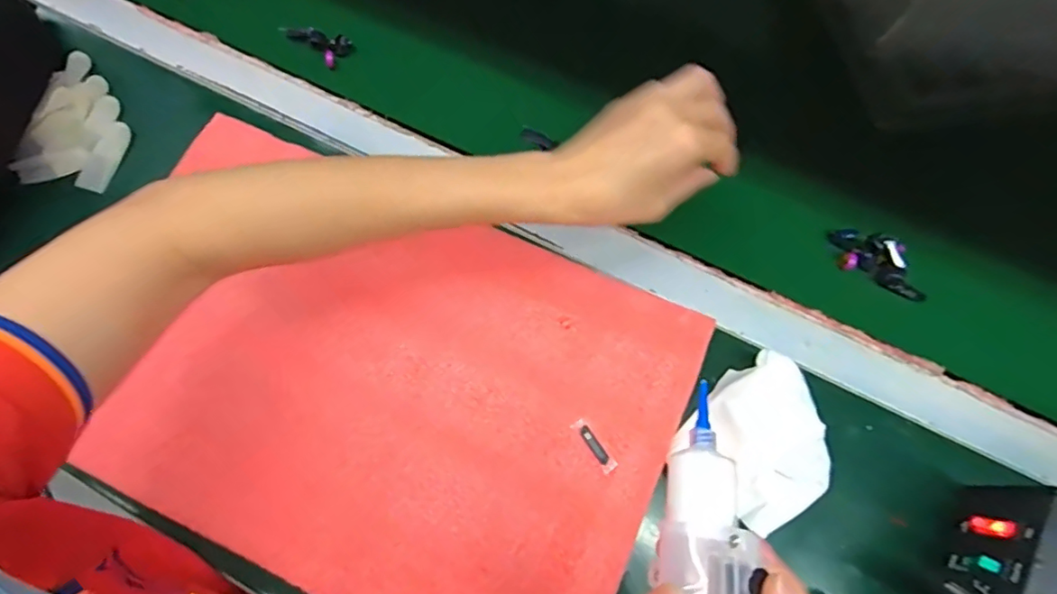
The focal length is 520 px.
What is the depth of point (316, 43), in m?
0.44
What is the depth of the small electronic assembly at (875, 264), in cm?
37.5
